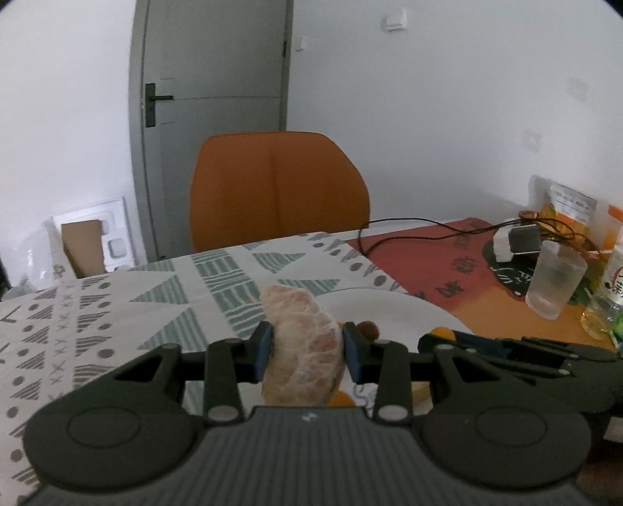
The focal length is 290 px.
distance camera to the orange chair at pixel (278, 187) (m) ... 0.722
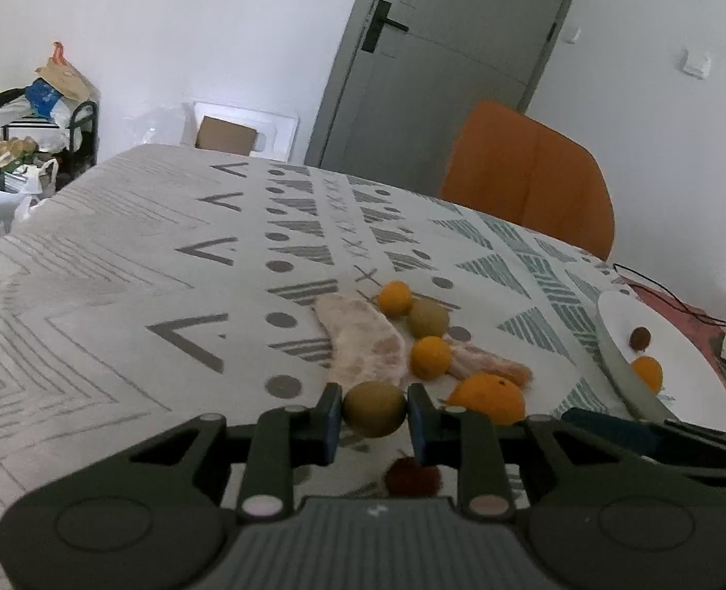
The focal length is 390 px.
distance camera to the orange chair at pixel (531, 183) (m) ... 0.772
